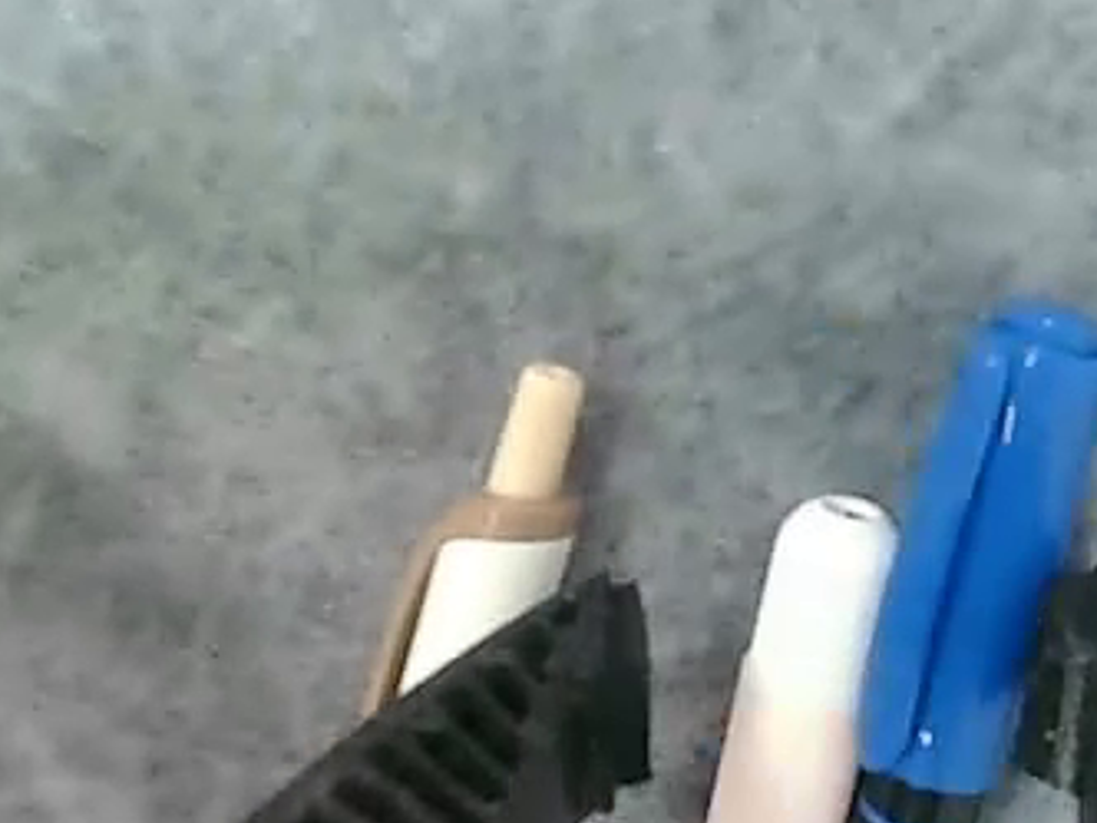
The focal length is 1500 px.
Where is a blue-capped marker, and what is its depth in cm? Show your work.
Location: (1006, 477)
Edge pixels: (859, 757), (985, 796)
Apparent size = √((985 - 859)² + (796 - 757)²) = 132 px
True size ≈ 1.1 cm
Depth = focal length · true size / apparent size = 1500 · 1.1 / 132 = 12.5 cm
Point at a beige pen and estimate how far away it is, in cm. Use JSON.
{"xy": [490, 560], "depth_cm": 12.6}
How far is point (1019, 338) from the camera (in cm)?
11.8
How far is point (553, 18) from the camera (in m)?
0.12
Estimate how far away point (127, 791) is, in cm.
14.5
